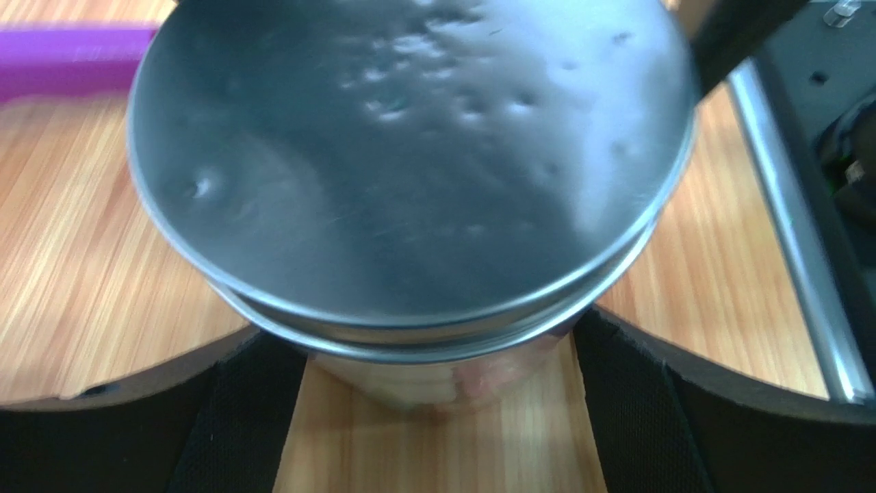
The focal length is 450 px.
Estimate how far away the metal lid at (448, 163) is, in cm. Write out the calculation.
Real size ≈ 8.6 cm
Opposite edges: (132, 163), (684, 163)
Size in pixels = 684 - 132 = 552 px
Distance from the camera = focal length × real size / size in pixels = 450 × 8.6 / 552 = 7.0 cm
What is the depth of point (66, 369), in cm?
13.2
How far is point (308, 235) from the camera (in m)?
0.06
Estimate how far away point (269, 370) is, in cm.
11.2
